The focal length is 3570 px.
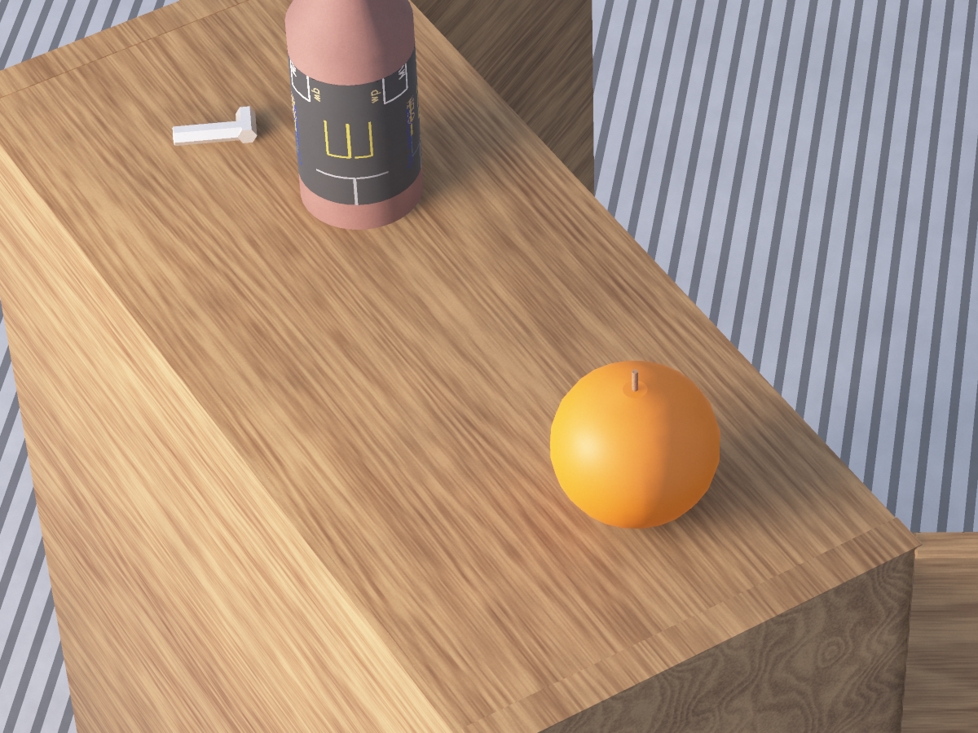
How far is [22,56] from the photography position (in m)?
2.814

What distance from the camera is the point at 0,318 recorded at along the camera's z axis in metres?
2.605

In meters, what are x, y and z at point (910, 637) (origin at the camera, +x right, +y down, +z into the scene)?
(0.175, 0.112, 1.481)

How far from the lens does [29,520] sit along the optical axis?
8.080ft

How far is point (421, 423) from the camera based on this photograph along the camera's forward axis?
1507 mm

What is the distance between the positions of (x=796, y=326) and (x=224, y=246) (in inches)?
41.11

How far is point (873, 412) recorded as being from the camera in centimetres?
251.2

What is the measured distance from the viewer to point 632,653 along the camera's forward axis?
1.413 m

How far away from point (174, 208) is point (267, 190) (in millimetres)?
43

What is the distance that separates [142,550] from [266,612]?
0.166 metres

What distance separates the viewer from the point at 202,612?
1651mm

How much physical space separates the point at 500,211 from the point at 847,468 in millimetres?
216

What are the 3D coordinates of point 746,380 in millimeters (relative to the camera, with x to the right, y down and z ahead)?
(109, 6, 1519)

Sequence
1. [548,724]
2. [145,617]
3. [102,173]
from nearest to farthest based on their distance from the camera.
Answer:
[548,724] < [102,173] < [145,617]

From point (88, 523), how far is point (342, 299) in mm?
277

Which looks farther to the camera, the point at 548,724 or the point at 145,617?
the point at 145,617

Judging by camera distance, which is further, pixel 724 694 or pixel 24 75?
pixel 24 75

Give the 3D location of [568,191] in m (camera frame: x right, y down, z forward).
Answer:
(0.036, -0.079, 1.606)

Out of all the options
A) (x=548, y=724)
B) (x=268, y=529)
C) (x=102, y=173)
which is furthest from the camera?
(x=102, y=173)

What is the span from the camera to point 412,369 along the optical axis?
5.018 feet

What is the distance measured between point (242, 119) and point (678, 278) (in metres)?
1.011

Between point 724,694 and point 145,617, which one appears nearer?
point 724,694

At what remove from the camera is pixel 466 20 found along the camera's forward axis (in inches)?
73.85
